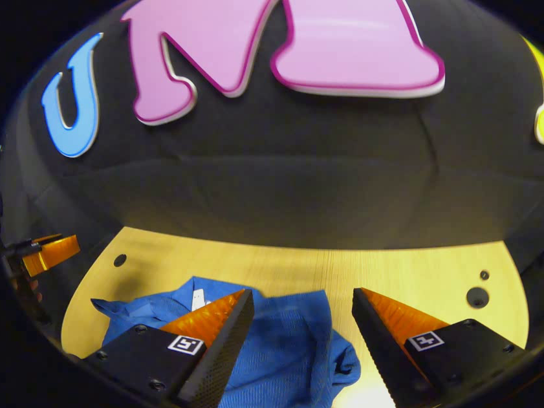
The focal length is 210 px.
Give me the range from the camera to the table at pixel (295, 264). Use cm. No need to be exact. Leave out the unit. 38
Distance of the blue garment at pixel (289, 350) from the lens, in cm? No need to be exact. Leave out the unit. 23
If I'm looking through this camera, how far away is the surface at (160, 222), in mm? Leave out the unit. 478
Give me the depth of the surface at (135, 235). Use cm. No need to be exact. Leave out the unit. 57
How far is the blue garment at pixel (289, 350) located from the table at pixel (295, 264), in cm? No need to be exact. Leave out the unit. 19
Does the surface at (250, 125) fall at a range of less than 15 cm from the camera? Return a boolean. false
